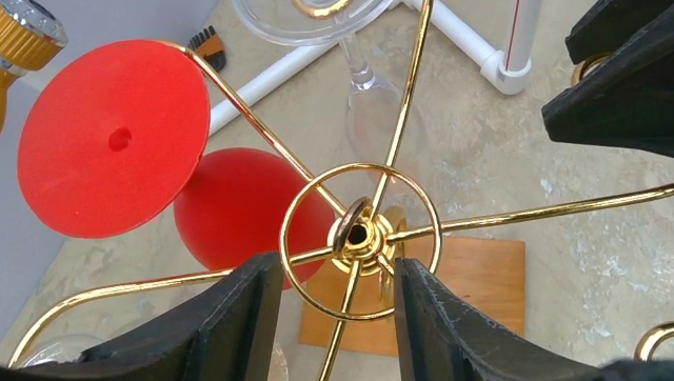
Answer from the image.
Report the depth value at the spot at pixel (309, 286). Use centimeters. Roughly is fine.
47 centimeters
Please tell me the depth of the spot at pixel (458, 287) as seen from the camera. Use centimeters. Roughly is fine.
43 centimeters
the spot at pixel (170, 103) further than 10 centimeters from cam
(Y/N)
Y
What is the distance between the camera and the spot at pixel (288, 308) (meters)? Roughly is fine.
0.48 meters
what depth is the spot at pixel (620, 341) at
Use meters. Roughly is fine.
0.40 meters
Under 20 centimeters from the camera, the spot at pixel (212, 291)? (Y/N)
Y
